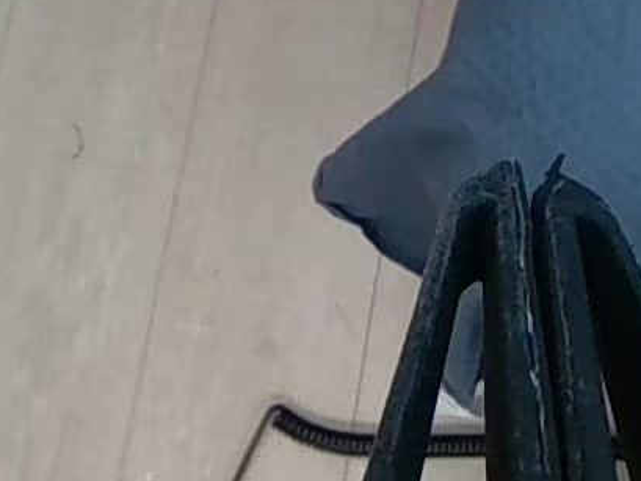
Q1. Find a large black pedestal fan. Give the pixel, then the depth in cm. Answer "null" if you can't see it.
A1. null

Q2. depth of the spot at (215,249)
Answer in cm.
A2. 103.4 cm.

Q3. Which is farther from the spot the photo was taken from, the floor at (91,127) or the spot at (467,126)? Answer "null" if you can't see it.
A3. The floor at (91,127).

